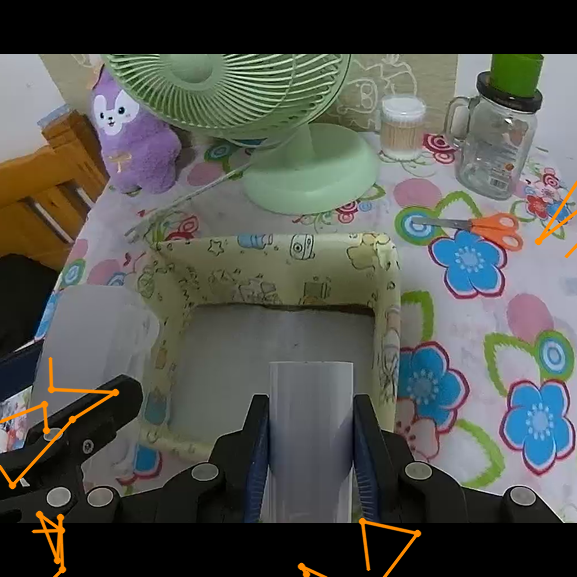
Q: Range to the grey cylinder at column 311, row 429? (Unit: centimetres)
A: 9.8cm.
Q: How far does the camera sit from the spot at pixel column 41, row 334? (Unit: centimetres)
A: 38.3cm.
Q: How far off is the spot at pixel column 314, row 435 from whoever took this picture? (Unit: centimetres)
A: 9.8cm.
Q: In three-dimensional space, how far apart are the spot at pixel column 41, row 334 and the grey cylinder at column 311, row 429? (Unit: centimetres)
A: 44.7cm.
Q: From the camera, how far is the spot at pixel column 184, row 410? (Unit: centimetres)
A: 28.5cm.
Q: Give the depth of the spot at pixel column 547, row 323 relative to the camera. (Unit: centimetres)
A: 26.4cm.
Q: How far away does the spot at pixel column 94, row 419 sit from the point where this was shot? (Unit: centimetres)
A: 10.1cm.
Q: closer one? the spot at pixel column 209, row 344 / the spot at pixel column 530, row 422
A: The spot at pixel column 530, row 422.
